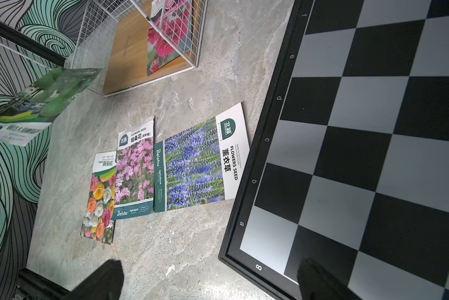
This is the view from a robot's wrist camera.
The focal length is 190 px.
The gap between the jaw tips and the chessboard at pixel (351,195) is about 0.12 m.
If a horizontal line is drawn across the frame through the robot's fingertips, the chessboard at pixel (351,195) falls above it.
